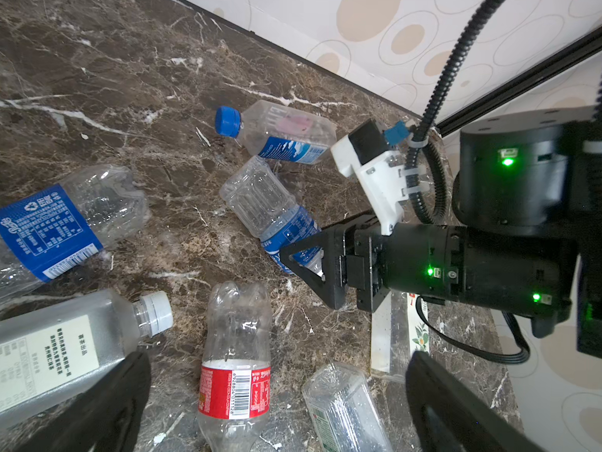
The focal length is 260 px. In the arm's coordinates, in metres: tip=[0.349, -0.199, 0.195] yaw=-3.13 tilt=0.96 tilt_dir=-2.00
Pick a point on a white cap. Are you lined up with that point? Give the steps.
White cap: pixel (157, 313)
Spot straight below the gripper: (171, 346)
Error right in the picture ≈ -0.023 m
Error up in the picture ≈ 0.025 m
Picture right, in the arm's axes = (cos(yaw), sin(yaw)) = (cos(-3.13), sin(-3.13)) = (-1.000, -0.012)
Picture up, in the arm's axes = (-sin(yaw), cos(yaw)) = (0.012, -1.000)
Move = error right × picture right + error up × picture up = -0.023 × (-1.000, -0.012) + 0.025 × (0.012, -1.000) = (0.023, -0.025) m
Target = tip + move = (0.349, -0.199) + (0.023, -0.025) = (0.372, -0.224) m
Distance to move = √(0.023² + (-0.025)²) = 0.034 m
Lined up (within 0.02 m)? 0.034 ≥ 0.02, so no
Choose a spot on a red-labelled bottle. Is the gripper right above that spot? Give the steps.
Red-labelled bottle: pixel (235, 389)
Spot straight below the gripper: (171, 346)
Error right in the picture ≈ 0.040 m
Error up in the picture ≈ -0.027 m
Picture right, in the arm's axes = (cos(yaw), sin(yaw)) = (cos(-3.13), sin(-3.13)) = (-1.000, -0.012)
Picture up, in the arm's axes = (-sin(yaw), cos(yaw)) = (0.012, -1.000)
Move = error right × picture right + error up × picture up = 0.040 × (-1.000, -0.012) + (-0.027) × (0.012, -1.000) = (-0.040, 0.027) m
Target = tip + move = (0.349, -0.199) + (-0.040, 0.027) = (0.309, -0.172) m
Distance to move = √((-0.040)² + 0.027²) = 0.048 m
Lined up (within 0.02 m)? 0.048 ≥ 0.02, so no
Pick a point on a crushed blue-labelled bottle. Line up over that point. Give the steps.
Crushed blue-labelled bottle: pixel (41, 233)
Spot straight below the gripper: (171, 346)
Error right in the picture ≈ -0.102 m
Error up in the picture ≈ 0.070 m
Picture right, in the arm's axes = (cos(yaw), sin(yaw)) = (cos(-3.13), sin(-3.13)) = (-1.000, -0.012)
Picture up, in the arm's axes = (-sin(yaw), cos(yaw)) = (0.012, -1.000)
Move = error right × picture right + error up × picture up = -0.102 × (-1.000, -0.012) + 0.070 × (0.012, -1.000) = (0.103, -0.069) m
Target = tip + move = (0.349, -0.199) + (0.103, -0.069) = (0.452, -0.268) m
Distance to move = √(0.103² + (-0.069)²) = 0.124 m
Lined up to begin with (within 0.02 m)? 0.124 ≥ 0.02, so no
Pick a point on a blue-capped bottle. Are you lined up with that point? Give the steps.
Blue-capped bottle: pixel (281, 133)
Spot straight below the gripper: (171, 346)
Error right in the picture ≈ 0.087 m
Error up in the picture ≈ 0.220 m
Picture right, in the arm's axes = (cos(yaw), sin(yaw)) = (cos(-3.13), sin(-3.13)) = (-1.000, -0.012)
Picture up, in the arm's axes = (-sin(yaw), cos(yaw)) = (0.012, -1.000)
Move = error right × picture right + error up × picture up = 0.087 × (-1.000, -0.012) + 0.220 × (0.012, -1.000) = (-0.084, -0.221) m
Target = tip + move = (0.349, -0.199) + (-0.084, -0.221) = (0.265, -0.420) m
Distance to move = √((-0.084)² + (-0.221)²) = 0.236 m
Lined up (within 0.02 m)? 0.236 ≥ 0.02, so no
